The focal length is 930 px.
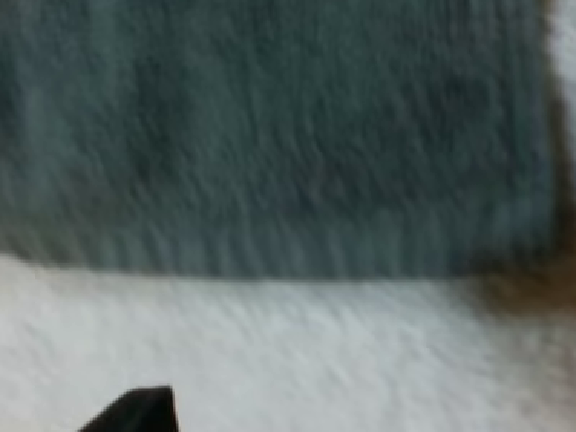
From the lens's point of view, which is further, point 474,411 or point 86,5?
point 86,5

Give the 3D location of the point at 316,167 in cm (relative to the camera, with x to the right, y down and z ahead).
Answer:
(0.6, -1.0, 18.6)

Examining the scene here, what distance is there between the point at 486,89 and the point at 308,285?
58 millimetres

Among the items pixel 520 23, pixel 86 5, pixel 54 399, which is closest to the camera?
pixel 520 23

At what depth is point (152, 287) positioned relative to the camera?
0.223 metres

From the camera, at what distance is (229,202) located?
0.201 m

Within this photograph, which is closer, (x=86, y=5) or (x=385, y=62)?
(x=385, y=62)

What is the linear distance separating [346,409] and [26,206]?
9.9cm

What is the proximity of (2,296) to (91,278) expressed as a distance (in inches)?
1.42

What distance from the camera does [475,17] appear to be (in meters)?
0.161

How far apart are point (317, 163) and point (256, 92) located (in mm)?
20

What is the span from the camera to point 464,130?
16.5cm

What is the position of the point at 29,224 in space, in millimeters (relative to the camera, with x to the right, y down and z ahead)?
(-64, 2, 241)

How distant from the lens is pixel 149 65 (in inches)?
8.20

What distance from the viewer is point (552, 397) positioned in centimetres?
16.5

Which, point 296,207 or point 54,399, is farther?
point 54,399

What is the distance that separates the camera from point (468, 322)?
17.3cm

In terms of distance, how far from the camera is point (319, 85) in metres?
0.182

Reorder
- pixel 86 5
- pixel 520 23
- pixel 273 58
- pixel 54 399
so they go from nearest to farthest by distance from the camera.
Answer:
pixel 520 23 < pixel 273 58 < pixel 86 5 < pixel 54 399

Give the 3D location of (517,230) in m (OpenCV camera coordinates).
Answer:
(0.041, 0.003, 0.164)

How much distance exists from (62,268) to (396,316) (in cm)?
9.7

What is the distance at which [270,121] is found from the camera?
0.191 metres

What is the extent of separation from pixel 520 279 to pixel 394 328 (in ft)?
0.097
